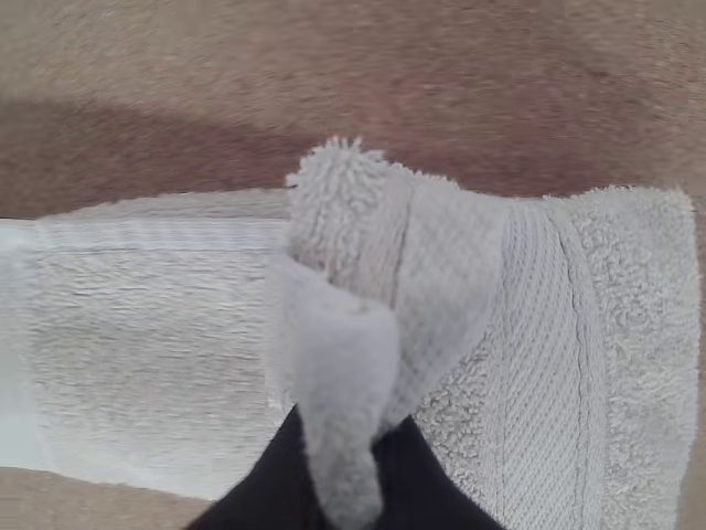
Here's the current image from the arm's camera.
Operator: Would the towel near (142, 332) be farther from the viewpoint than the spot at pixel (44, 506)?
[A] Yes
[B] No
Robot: B
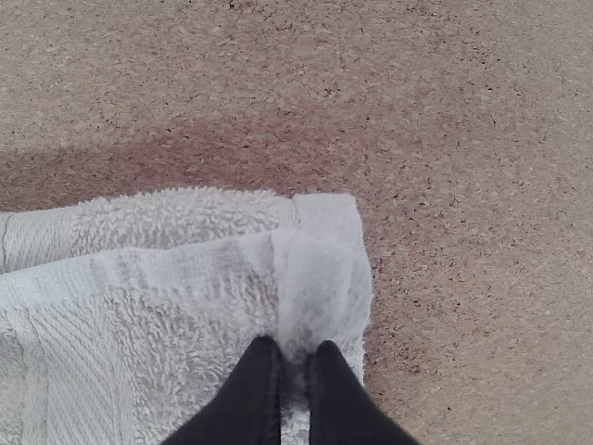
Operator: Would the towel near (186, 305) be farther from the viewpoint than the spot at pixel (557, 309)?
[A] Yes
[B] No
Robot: B
